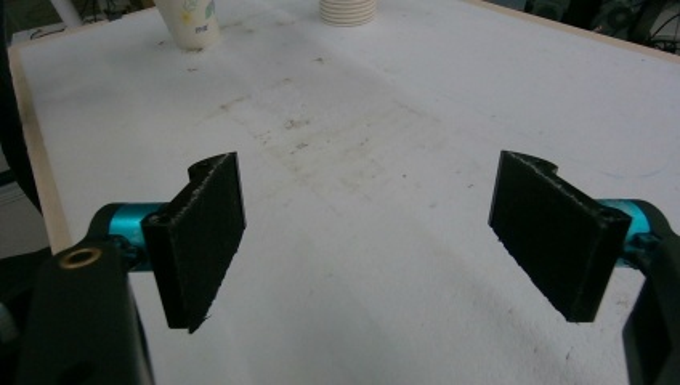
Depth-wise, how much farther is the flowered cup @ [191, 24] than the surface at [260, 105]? 7 cm
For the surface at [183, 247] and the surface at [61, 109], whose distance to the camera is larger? The surface at [61, 109]
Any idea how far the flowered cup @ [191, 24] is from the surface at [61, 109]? 16 cm
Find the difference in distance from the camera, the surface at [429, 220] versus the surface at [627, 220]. 15 cm
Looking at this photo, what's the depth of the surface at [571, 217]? 8 cm
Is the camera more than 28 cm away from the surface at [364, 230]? No
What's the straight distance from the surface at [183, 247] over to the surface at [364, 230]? 15 cm
